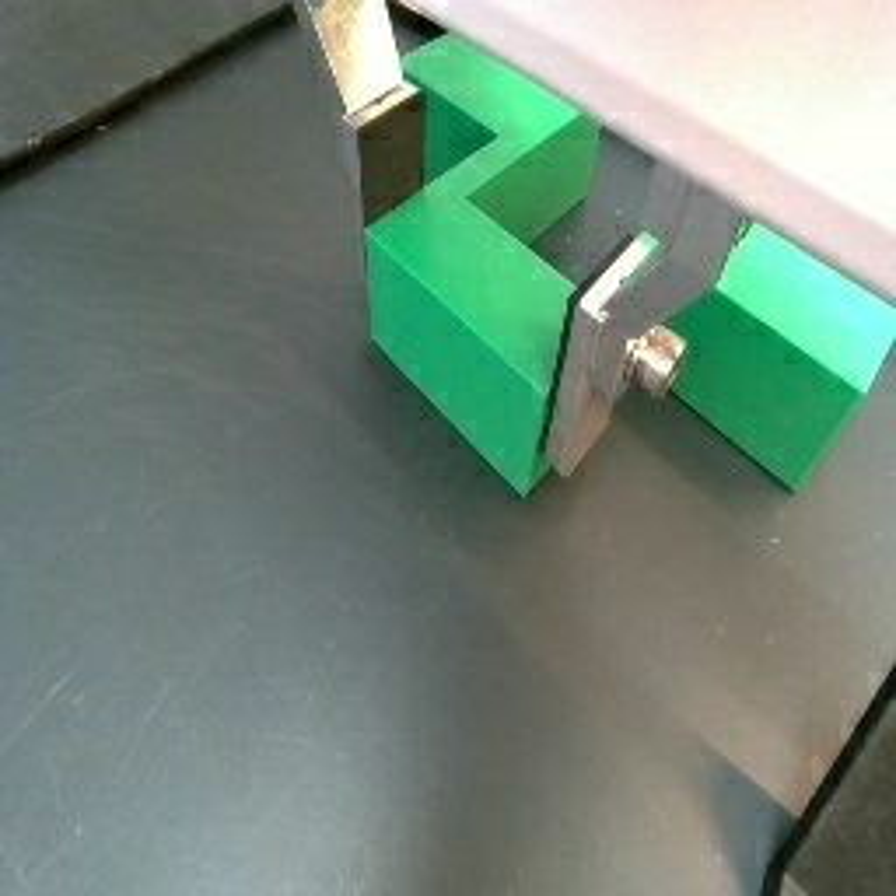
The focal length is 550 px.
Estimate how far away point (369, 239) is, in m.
0.158
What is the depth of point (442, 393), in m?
0.151
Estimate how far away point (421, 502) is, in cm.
14.1
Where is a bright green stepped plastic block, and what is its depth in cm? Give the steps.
Location: (470, 316)
Opposite edges: (370, 245), (563, 276)
Apparent size = √((563 - 370)² + (276 - 245)²) = 195 px
Actual size ≈ 5.5 cm
Depth = focal length · actual size / apparent size = 550 · 5.5 / 195 = 15.5 cm
